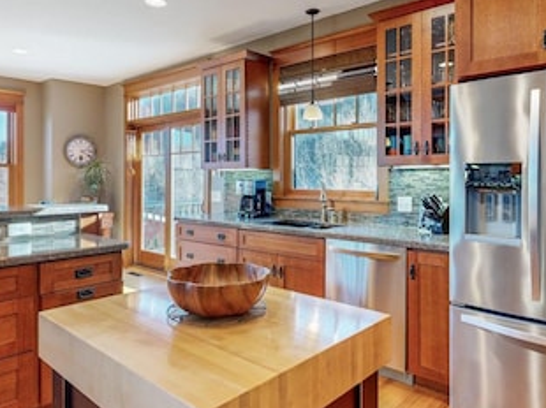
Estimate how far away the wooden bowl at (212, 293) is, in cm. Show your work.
Edges: (166, 286), (267, 286)
True span ≈ 26.9 cm
Span in pixels = 267 − 166 = 101 px
Focal length ≈ 450 px
Distance = focal length × true span / span in pixels = 450 × 26.9 / 101 = 119.9 cm
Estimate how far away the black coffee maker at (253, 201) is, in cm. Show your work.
Edges: (255, 179), (255, 218)
True span ≈ 36.5 cm
Span in pixels = 218 − 179 = 39 px
Distance = focal length × true span / span in pixels = 450 × 36.5 / 39 = 421.2 cm
